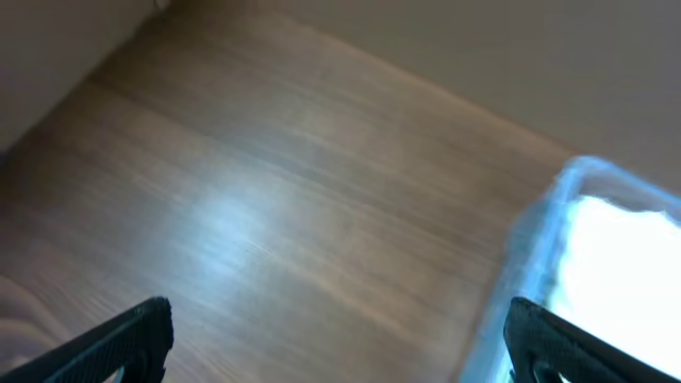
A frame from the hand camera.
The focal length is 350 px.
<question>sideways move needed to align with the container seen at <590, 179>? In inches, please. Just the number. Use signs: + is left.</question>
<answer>-11.4</answer>
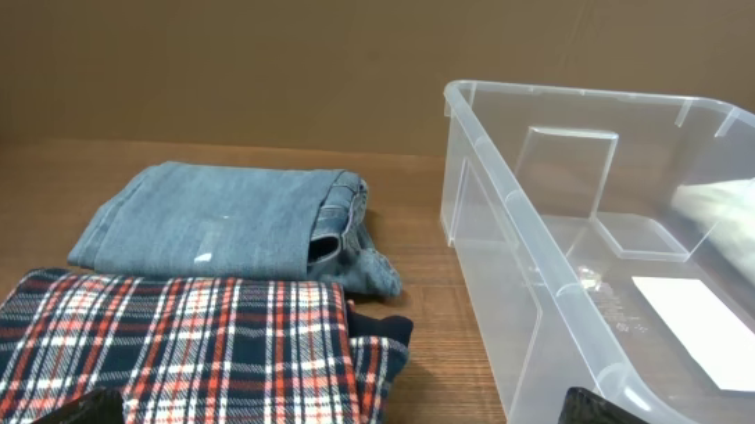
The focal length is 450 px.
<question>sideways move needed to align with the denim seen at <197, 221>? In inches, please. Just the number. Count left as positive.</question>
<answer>+4.8</answer>
